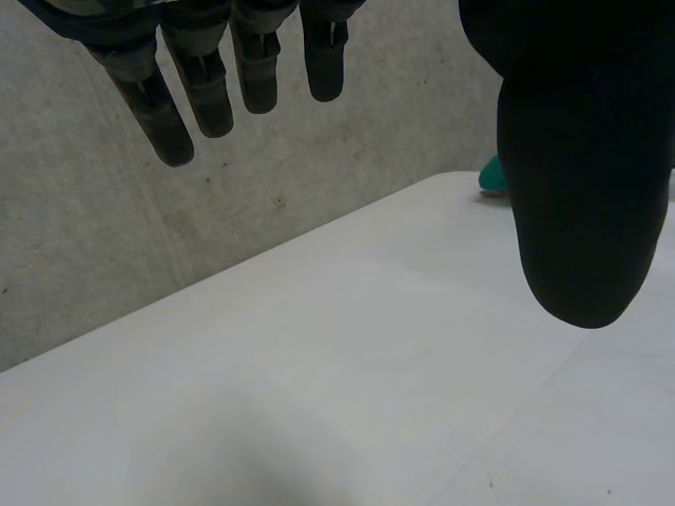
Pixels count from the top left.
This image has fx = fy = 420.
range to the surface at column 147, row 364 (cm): 46.9
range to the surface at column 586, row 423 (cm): 26.0
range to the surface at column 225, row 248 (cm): 71.2
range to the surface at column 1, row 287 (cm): 53.8
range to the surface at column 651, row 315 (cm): 33.9
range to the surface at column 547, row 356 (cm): 32.6
